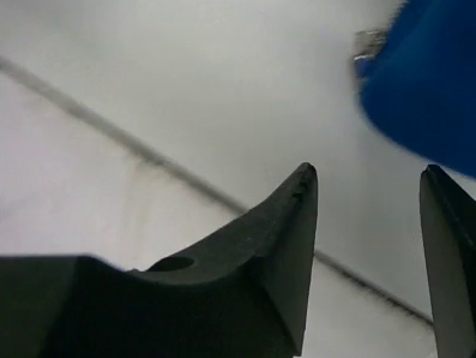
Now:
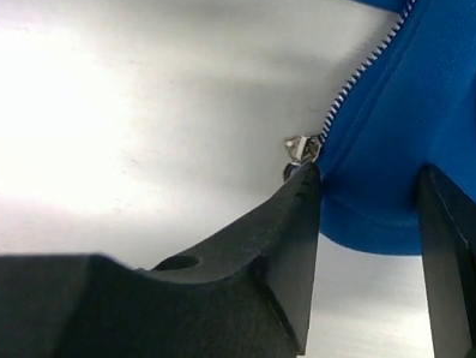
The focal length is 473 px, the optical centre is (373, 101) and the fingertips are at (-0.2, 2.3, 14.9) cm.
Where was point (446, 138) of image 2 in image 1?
out of view
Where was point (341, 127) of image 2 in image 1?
[396, 34]
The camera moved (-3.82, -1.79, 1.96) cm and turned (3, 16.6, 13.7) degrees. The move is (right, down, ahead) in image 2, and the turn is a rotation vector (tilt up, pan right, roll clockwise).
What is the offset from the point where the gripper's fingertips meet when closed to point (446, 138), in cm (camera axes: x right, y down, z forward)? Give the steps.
Match in image 1: out of view, so can't triangulate
Depth by eye ≈ 14.6 cm
Right of the camera = (x − centre x) × depth / focal length = (446 − 373) × 14.6 / 473 = 2.3 cm
Down from the camera = (y − centre y) × depth / focal length = (138 − 101) × 14.6 / 473 = 1.1 cm
From the fingertips = (right, down, depth) − fingertips = (2.3, 1.1, 14.6) − (-0.2, 2.3, 14.9) = (2.5, -1.2, -0.3) cm
Between the fingers? maybe
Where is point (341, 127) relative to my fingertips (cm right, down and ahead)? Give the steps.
Match in image 1: (396, 34)
Lens distortion: small
With the camera's turn undone = (396, 34) rotated by (-3, -16.6, -13.7) degrees = (244, 70)
Disparity in x = 244 − 341 = -97 px
Pixels from centre = 244 − 373 = -129 px
Depth = (focal length × move right − pixels from centre × move ahead) / disparity = (473 × (-3.82) − (-129) × 1.96) / (-97) = (-1806.86 − (-252.84)) / (-97) = -1554.02 / (-97) = 16.0 cm
Right of the camera = (x − centre x) × depth / focal length = (341 − 373) × 16.0 / 473 = -1.1 cm
Down from the camera = (y − centre y) × depth / focal length = (127 − 101) × 16.0 / 473 = 0.9 cm
From the fingertips = (right, down, depth) − fingertips = (-1.1, 0.9, 16.0) − (-0.2, 2.3, 14.9) = (-0.9, -1.4, 1.1) cm
Between the fingers? no
